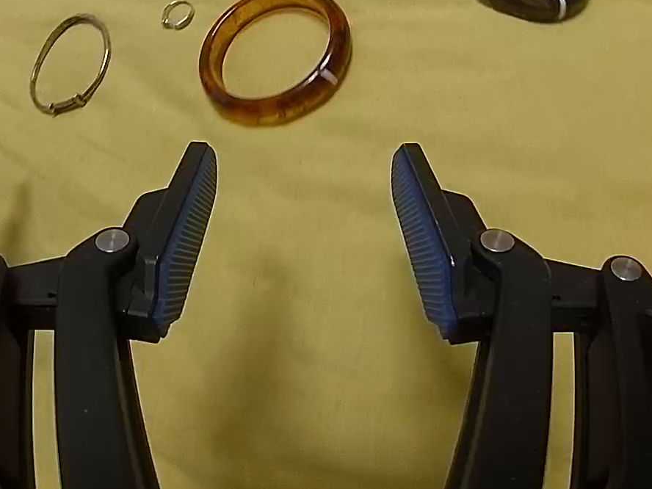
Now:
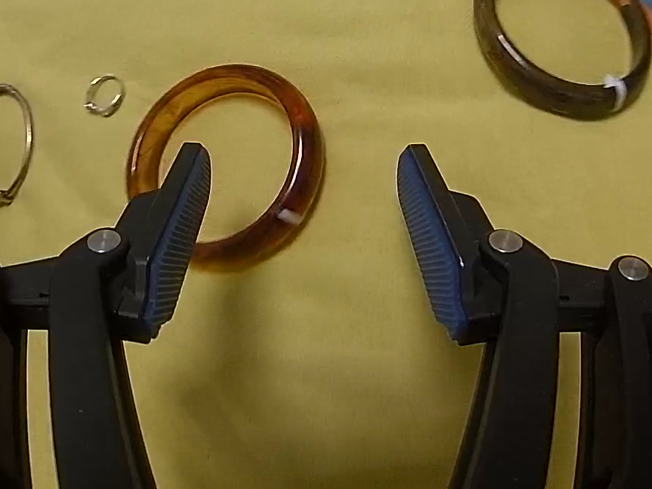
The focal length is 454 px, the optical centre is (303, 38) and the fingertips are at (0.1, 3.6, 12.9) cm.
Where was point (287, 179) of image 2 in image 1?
[325, 54]
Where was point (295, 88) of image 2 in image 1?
out of view
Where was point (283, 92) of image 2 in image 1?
[321, 3]
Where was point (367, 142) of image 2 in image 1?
[382, 34]
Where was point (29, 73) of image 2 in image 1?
[103, 4]
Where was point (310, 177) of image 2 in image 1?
[342, 53]
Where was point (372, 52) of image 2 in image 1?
out of view
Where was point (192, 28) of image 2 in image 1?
out of view
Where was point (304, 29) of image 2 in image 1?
out of view
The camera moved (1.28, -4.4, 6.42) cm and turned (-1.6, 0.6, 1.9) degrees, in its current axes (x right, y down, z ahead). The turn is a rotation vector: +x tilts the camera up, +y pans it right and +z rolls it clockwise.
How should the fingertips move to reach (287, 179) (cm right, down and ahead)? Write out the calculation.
Match in image 1: (325, 54)
Lens distortion: small
Without the rotation = (325, 54) rotated by (1.6, -0.6, -1.9) degrees = (321, 41)
Shift in y = 41 − 179 = -138 px
Pixels from centre = 41 − 38 = 3 px
Depth = (focal length × move down − pixels from centre × move ahead) ÷ shift = (454 × (-4.4) − 3 × 6.42) ÷ (-138) = (-1997.6 − 19.26) ÷ (-138) = -2016.86 ÷ (-138) = 14.6 cm
Right of the camera ≈ -0.5 cm
Down from the camera ≈ 4.7 cm
From the fingertips = (right, down, depth) − fingertips = (-0.5, 4.7, 14.6) − (0.1, 3.6, 12.9) = (-0.6, 1.1, 1.7) cm
Would the fingertips close on that exact spot? maybe
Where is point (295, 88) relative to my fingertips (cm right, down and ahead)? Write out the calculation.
Match in image 1: out of view, so can't triangulate
Depth ≈ 15.8 cm
Right of the camera = (x − centre x) × depth ÷ focal length = (295 − 303) × 15.8 ÷ 454 = -0.3 cm
Down from the camera = (y − centre y) × depth ÷ focal length = (88 − 38) × 15.8 ÷ 454 = 1.7 cm
From the fingertips = (right, down, depth) − fingertips = (-0.3, 1.7, 15.8) − (0.1, 3.6, 12.9) = (-0.4, -1.9, 2.9) cm
Would the fingertips close on that exact spot? no
